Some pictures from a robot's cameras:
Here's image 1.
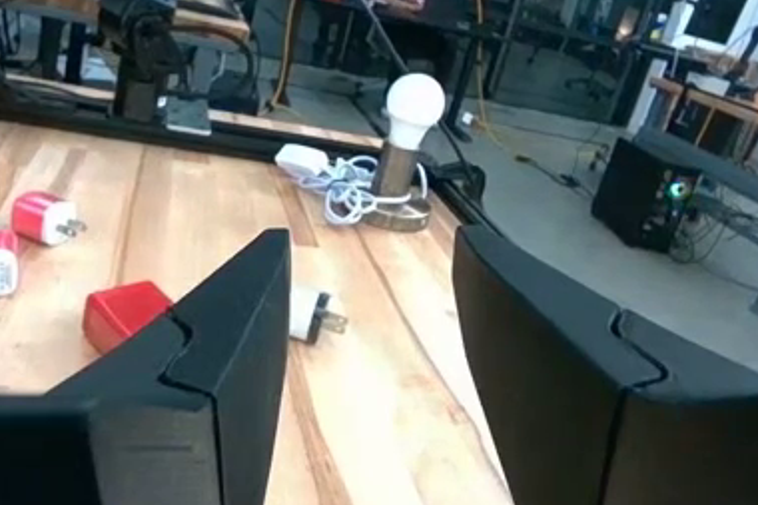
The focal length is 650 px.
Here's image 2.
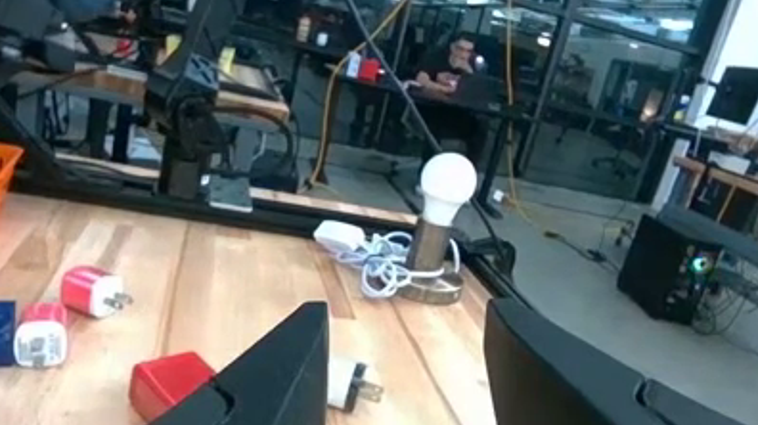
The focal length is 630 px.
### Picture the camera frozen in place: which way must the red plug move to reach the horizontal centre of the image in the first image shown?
right

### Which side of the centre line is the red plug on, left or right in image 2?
left

